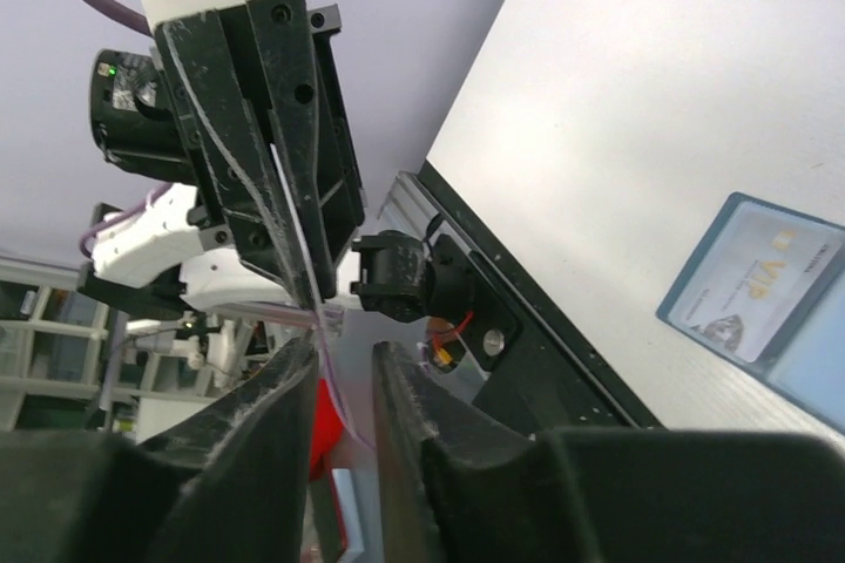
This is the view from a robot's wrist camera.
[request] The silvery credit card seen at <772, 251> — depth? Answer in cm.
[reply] 31.4 centimeters, roughly.
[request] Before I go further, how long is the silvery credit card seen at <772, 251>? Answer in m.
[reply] It comes to about 0.092 meters.
